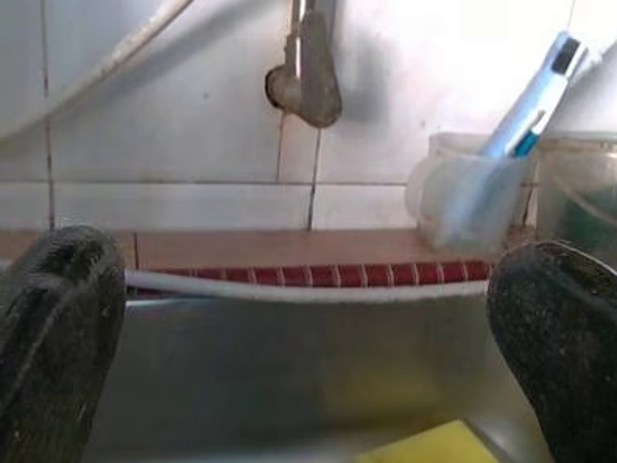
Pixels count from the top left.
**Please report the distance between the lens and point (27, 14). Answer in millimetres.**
Point (27, 14) lies at roughly 366mm from the camera.

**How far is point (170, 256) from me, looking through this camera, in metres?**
Along the camera's viewing axis, point (170, 256) is 0.408m out.

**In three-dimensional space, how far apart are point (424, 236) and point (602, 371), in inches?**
The vector from point (424, 236) to point (602, 371) has a length of 15.5in.

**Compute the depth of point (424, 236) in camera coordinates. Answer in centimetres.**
From the viewpoint of this photo, point (424, 236) is 46.6cm away.

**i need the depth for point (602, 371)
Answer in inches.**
Looking through the camera, point (602, 371) is about 3.0in away.

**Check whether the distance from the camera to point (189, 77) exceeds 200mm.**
Yep.

